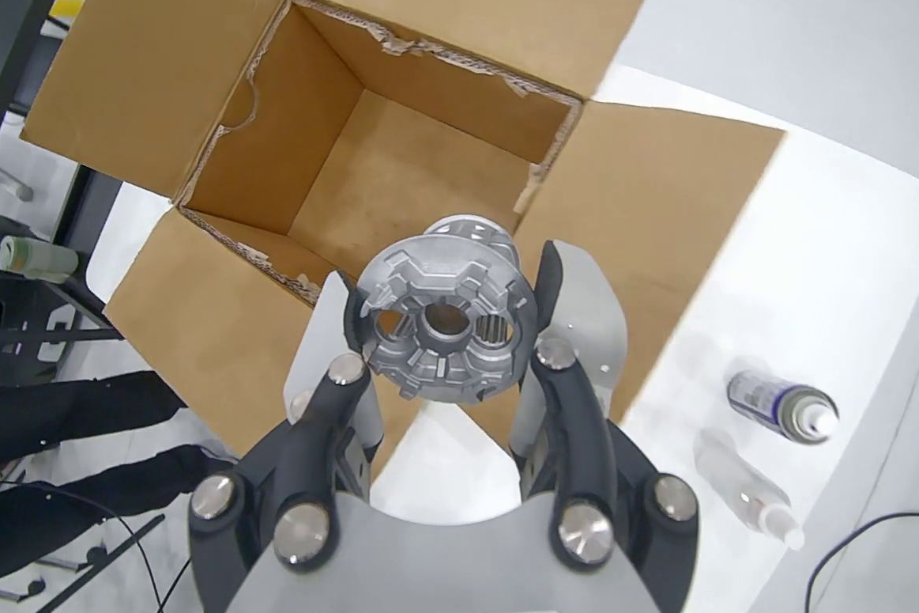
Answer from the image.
The spray can is roughly 4.1 cm across.
Going straight from the spray can @ [780, 403] to the metal hub @ [446, 328] covers 31.3 cm.
Looking through the camera, the spray can is about 27.8 cm away.
